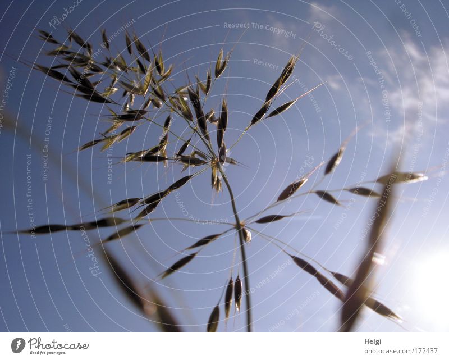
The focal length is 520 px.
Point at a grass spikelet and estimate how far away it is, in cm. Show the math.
Pixel: (366, 261)
Endpoints: (345, 331), (393, 173)
Size in the image = √((393 − 345)² + (331 − 173)²) = 165 px
Real size ≈ 1.6 cm
Distance = focal length × real size ÷ size in the image = 520 × 1.6 ÷ 165 = 5.0 cm
